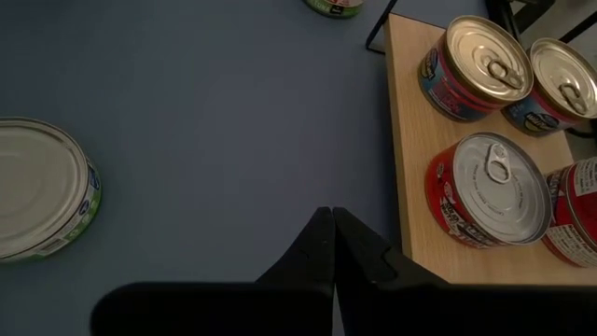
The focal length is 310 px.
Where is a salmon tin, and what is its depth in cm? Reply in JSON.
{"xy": [476, 73], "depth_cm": 24.1}
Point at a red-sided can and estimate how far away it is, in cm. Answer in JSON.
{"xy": [486, 187], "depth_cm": 21.5}
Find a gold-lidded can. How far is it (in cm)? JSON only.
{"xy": [558, 105], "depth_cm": 25.5}
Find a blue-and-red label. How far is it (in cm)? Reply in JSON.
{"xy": [465, 106], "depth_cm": 25.2}
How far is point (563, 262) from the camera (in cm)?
24.6
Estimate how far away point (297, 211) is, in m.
0.246
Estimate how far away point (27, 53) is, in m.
0.234
